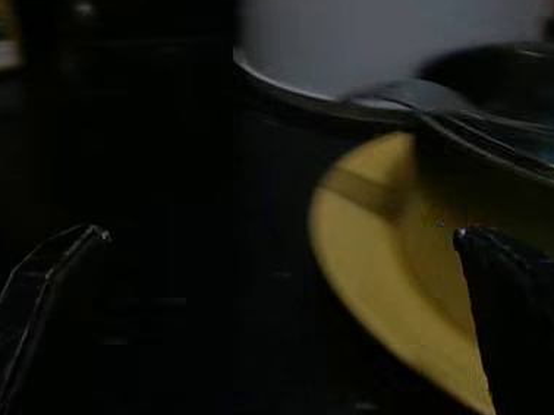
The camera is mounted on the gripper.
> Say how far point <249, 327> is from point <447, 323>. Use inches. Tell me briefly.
2.6 inches or so.
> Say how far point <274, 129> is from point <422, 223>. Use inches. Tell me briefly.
6.7 inches or so.
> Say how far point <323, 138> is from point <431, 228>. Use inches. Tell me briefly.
6.2 inches or so.
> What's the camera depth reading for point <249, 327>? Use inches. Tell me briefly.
About 8.4 inches.
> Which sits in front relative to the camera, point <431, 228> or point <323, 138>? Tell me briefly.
Point <431, 228> is closest.
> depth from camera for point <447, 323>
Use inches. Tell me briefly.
7.5 inches, roughly.
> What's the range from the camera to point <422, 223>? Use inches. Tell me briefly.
8.7 inches from the camera.
